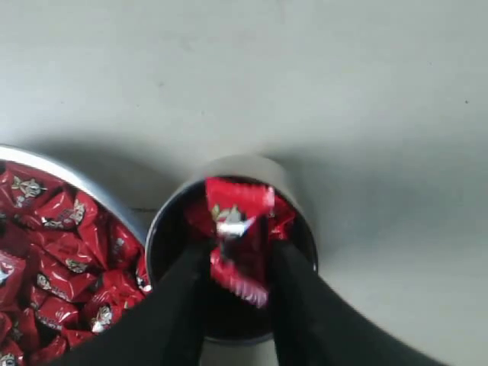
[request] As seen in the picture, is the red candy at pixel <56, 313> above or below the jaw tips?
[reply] Below.
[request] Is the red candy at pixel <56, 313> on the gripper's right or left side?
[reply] Left.
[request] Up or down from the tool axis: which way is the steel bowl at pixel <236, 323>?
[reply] Down.
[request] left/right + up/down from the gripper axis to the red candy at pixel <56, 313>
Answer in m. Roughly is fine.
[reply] 0.11 metres left / 0.08 metres down.
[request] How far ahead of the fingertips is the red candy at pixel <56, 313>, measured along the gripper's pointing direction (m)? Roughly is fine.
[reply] 0.08 metres.
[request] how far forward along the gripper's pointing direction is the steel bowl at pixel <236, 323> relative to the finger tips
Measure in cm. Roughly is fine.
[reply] 2 centimetres.
